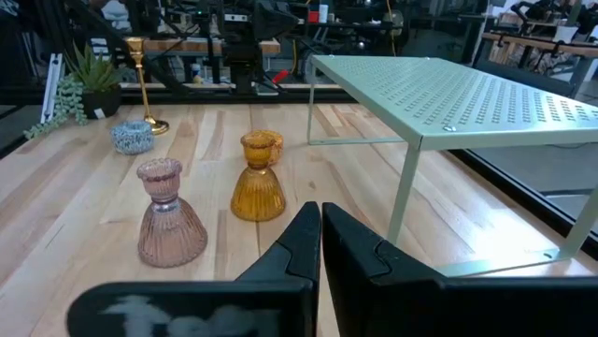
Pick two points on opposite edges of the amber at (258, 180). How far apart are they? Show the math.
True span ≈ 10.3 cm
Opposite edges: (258, 132), (258, 220)
Apparent span = 220 − 132 = 88 px
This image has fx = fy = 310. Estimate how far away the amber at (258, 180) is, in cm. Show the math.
Distance = focal length × true span ÷ apparent span = 310 × 10.3 ÷ 88 = 36.3 cm
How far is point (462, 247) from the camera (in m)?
0.342
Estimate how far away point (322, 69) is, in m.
0.431
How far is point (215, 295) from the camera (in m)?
0.034
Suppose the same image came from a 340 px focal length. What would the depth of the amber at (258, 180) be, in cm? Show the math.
Distance = focal length × true span ÷ apparent span = 340 × 10.3 ÷ 88 = 39.8 cm
